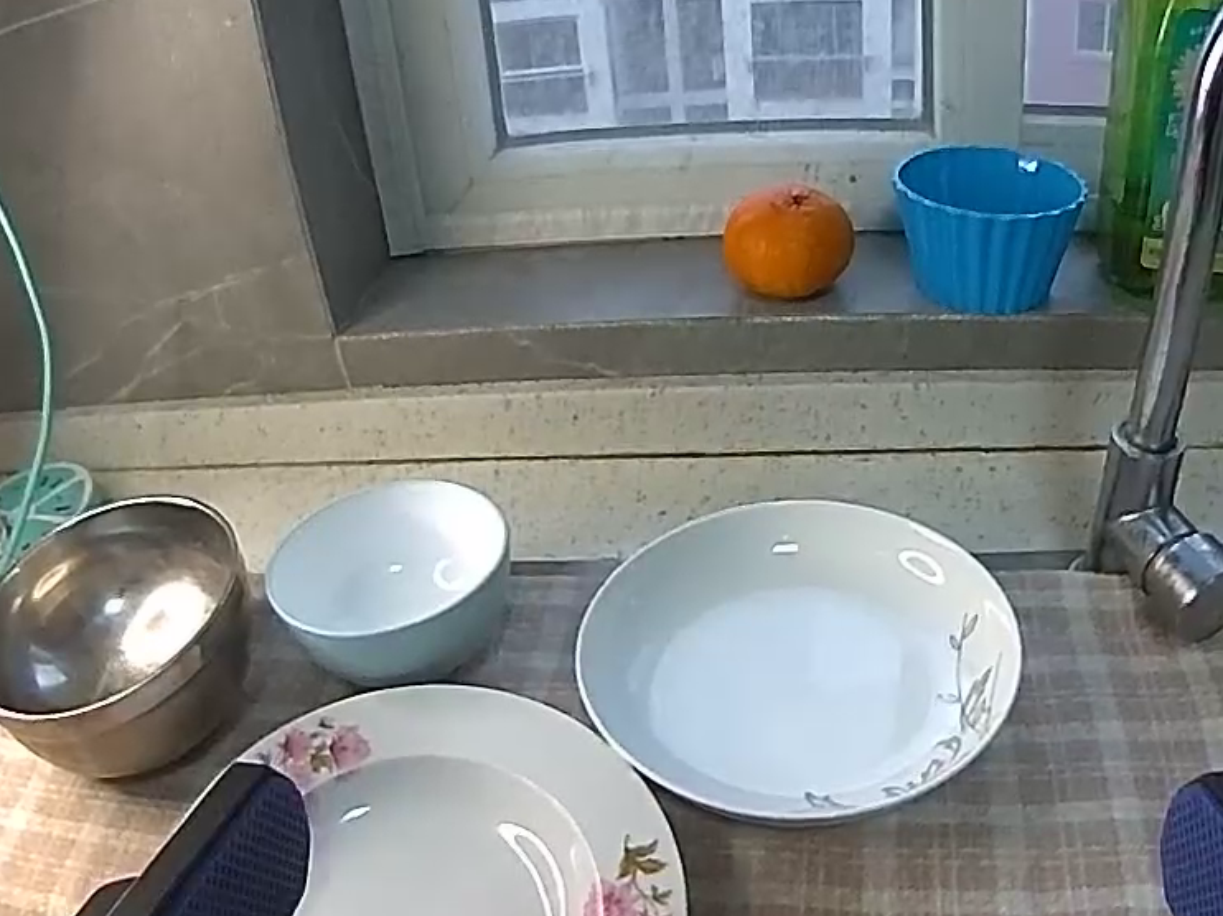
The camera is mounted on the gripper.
Question: Where should a robot be, right or left of the curved chrome tap, to pull it away from the side edge of the picture it's nearest?
A) left B) right
Answer: A)

Question: Would the camera flash's light be weaker by the time it reached the blue ribbed cup than at the curved chrome tap?
A) yes B) no
Answer: A)

Question: To widen the gap between the blue ribbed cup and the orange fruit @ x=788, y=241 by moving only the orange fruit @ x=788, y=241, should it be shoved right or left in the image?
A) right B) left
Answer: B)

Question: With x growing to the right, is centre_x minus the curved chrome tap's x less than zero?
A) no B) yes
Answer: B)

Question: If you cut the photo vertically between the blue ribbed cup and the orange fruit @ x=788, y=241, would the orange fruit @ x=788, y=241 be on the right-hand piece?
A) yes B) no
Answer: B)

Question: Sorting objects by depth in ascending order, with depth measured from the camera, which comes first, the blue ribbed cup or the curved chrome tap?
A) the blue ribbed cup B) the curved chrome tap
Answer: B)

